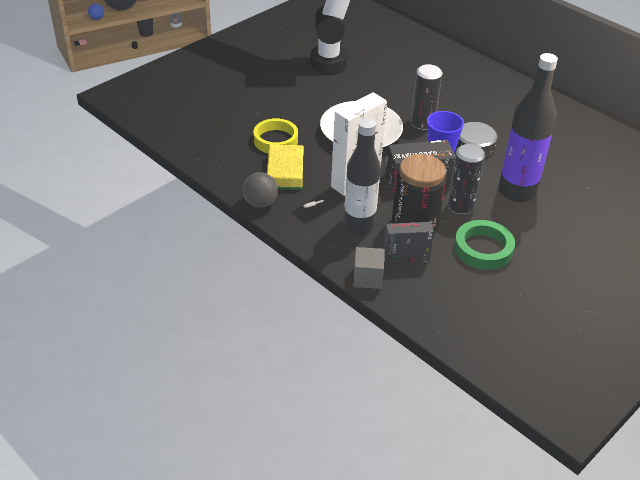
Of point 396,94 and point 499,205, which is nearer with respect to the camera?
point 499,205

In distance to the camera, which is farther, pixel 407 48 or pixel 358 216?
pixel 407 48

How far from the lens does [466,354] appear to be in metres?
1.434

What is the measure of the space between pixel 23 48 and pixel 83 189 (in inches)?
35.52

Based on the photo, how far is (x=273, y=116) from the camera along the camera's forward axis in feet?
6.250

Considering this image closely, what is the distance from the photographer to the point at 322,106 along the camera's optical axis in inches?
76.31

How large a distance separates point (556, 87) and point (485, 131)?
30.5cm

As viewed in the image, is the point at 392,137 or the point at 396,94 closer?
the point at 392,137

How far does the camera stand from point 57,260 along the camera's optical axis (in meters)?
2.499

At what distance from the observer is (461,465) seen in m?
2.047

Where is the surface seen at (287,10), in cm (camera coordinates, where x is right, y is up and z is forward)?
(-8.3, 58.7, 224.7)

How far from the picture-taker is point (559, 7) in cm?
191.6

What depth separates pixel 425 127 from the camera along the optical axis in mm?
1877

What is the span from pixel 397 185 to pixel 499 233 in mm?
214

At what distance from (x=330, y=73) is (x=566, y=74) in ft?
1.754

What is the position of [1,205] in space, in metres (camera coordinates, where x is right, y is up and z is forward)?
(-0.965, 0.105, 2.664)

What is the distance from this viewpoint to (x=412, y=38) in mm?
2163
